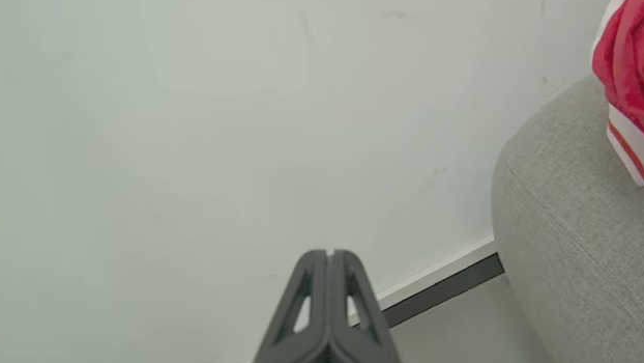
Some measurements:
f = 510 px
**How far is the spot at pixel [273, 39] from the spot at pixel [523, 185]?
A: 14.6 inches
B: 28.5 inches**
A

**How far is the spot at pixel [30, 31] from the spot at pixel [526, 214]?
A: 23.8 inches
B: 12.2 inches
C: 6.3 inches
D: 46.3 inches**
A

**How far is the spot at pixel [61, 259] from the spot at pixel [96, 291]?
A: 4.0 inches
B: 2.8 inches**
B

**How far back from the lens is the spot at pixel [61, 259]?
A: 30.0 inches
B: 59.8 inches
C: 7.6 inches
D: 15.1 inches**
A

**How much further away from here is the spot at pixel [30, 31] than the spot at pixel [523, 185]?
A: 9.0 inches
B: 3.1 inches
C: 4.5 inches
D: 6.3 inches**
A

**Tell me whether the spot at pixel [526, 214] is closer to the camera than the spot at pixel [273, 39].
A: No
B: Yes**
B

